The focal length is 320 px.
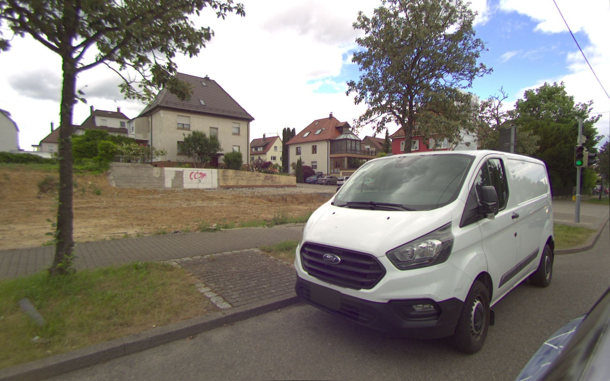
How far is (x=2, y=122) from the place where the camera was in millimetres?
42635

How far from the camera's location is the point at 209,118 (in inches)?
1471

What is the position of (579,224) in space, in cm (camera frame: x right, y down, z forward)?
(1008, 131, 1144)

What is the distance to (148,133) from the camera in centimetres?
3753

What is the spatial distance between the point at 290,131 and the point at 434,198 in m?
64.2

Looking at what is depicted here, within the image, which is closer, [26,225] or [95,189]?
[26,225]

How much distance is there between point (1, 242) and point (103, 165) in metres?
23.8

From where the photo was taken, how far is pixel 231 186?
35.5 m

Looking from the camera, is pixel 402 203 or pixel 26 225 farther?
pixel 26 225

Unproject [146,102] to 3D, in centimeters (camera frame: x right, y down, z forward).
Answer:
(-244, -129, 497)

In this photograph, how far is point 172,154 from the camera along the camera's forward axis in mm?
34775

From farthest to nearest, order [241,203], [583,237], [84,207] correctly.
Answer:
[241,203] → [84,207] → [583,237]

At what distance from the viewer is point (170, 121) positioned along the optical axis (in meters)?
34.6

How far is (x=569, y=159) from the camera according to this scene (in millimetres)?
28030

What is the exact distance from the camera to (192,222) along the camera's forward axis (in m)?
10.4

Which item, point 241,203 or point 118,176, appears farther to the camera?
point 118,176

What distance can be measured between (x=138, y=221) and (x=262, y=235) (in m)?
5.00

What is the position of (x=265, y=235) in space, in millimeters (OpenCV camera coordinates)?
(-883, 1146, 7786)

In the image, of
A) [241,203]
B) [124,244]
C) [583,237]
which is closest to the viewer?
[124,244]

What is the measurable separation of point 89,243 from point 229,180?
96.7ft

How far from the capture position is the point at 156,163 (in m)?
35.1

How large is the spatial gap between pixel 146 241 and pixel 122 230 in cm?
203

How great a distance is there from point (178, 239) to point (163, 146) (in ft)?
99.5
